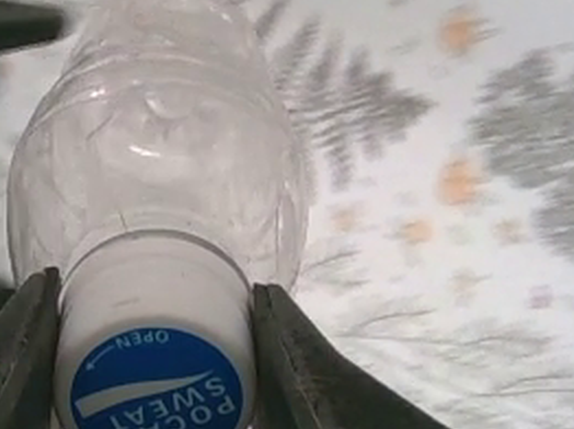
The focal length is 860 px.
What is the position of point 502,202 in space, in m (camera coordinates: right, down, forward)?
(0.082, -0.005, 0.344)

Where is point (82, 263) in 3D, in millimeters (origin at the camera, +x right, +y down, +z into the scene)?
(-32, 8, 133)

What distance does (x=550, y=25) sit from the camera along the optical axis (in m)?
0.325

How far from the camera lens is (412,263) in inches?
14.39

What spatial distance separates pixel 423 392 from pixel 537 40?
5.89 inches

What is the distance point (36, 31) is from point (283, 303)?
0.363ft

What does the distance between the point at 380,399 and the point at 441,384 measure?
11.15 inches

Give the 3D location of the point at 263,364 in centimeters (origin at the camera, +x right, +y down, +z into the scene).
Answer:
(-0.4, 2.1, 12.5)

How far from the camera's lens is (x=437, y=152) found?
1.159 ft

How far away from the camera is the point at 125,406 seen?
0.122m

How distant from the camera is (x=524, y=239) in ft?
1.122

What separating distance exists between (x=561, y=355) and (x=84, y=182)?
0.777 ft

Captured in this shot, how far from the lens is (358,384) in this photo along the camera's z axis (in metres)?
0.098

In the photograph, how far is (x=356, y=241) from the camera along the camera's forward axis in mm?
377

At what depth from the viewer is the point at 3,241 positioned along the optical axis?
48.7 centimetres

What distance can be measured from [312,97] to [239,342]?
0.262m

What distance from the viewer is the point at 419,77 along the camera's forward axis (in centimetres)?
35.1
